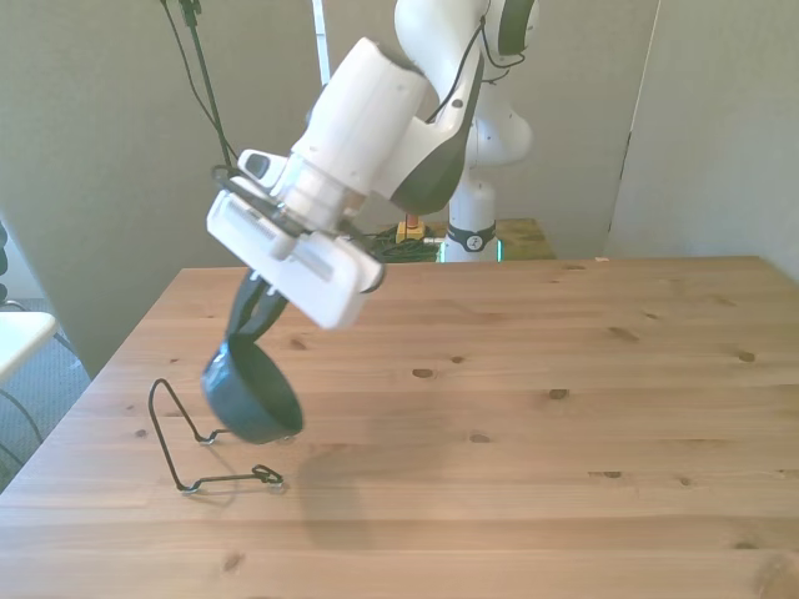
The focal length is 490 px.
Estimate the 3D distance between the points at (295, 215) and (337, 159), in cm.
6.5
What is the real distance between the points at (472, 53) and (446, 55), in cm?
3.3
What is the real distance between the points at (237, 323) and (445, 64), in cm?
40.6
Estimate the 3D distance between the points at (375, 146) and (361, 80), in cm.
5.6
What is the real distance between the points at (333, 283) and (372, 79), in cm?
18.4
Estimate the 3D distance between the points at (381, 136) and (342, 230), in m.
0.094
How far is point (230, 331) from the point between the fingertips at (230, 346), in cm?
2.3
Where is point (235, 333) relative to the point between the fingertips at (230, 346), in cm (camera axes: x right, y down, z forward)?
1.1, -1.5, -1.7
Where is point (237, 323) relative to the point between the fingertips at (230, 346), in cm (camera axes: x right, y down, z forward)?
1.5, -2.6, -1.9
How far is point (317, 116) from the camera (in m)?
0.442
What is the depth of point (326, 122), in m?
0.435
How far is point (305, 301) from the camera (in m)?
0.473
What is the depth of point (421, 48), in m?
0.624
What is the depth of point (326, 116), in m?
0.435
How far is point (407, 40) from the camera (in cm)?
63.3
